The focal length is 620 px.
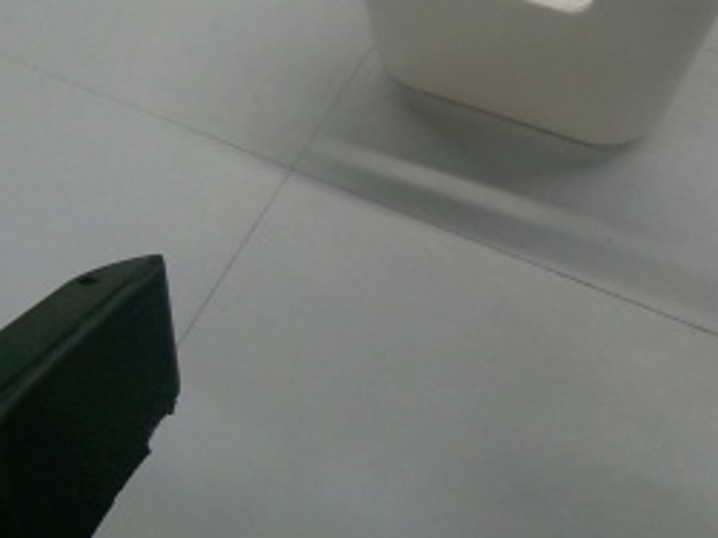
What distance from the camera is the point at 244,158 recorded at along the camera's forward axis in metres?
0.20

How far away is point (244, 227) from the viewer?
0.18 metres

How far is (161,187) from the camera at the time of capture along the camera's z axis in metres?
0.20

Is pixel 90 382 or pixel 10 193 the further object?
pixel 10 193

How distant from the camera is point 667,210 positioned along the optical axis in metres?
0.17

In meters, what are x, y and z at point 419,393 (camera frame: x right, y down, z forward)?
(0.016, 0.031, 0.159)

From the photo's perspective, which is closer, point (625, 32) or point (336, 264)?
point (625, 32)

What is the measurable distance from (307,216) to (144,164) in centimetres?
5.6

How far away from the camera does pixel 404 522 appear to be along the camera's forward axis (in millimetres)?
148

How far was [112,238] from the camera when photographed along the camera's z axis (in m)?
0.19

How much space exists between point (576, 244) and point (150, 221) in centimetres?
12.4

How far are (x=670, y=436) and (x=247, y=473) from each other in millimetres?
104

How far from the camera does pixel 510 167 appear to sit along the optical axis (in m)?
0.18

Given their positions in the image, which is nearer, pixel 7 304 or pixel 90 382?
pixel 90 382

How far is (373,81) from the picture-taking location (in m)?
0.20

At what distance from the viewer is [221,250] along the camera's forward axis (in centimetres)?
18.3

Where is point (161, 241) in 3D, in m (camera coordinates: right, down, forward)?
(-0.057, -0.008, 0.187)

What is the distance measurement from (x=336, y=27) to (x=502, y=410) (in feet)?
0.45

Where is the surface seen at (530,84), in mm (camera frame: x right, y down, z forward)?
(46, -49, 160)

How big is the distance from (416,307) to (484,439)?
0.04 m

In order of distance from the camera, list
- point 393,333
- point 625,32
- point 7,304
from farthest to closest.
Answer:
point 7,304
point 393,333
point 625,32

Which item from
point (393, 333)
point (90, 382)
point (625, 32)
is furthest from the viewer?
point (393, 333)

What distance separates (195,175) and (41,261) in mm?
50
